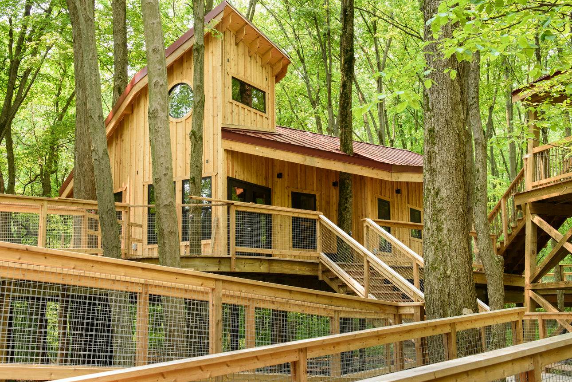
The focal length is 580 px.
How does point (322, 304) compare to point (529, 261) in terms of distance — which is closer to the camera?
point (322, 304)

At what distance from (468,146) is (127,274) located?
36.1ft

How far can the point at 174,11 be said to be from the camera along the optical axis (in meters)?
29.3

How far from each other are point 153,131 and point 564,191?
10065 mm

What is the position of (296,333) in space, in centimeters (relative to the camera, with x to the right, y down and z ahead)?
(14, 187, 756)

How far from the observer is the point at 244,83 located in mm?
15794

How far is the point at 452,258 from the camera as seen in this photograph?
23.6 feet

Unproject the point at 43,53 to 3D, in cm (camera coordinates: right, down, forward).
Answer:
(-965, -546, 2251)

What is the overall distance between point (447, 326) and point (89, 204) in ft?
27.2

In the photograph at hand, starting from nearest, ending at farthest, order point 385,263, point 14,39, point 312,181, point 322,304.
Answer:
1. point 322,304
2. point 385,263
3. point 312,181
4. point 14,39

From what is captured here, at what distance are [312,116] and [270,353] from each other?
27.8 metres

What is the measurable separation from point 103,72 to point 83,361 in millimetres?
26141

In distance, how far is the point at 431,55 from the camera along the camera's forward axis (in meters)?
7.75

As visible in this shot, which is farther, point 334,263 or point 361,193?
point 361,193

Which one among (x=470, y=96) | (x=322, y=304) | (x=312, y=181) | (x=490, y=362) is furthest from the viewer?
(x=312, y=181)

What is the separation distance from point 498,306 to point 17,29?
1989cm

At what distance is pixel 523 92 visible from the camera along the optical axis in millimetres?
13083

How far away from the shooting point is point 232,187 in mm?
14324

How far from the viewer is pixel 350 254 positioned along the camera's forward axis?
12.0 meters

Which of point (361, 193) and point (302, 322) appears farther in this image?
point (361, 193)

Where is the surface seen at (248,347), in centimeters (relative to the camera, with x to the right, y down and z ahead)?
(-42, 179, 655)

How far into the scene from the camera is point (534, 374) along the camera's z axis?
3594 millimetres

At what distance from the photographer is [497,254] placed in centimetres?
1702
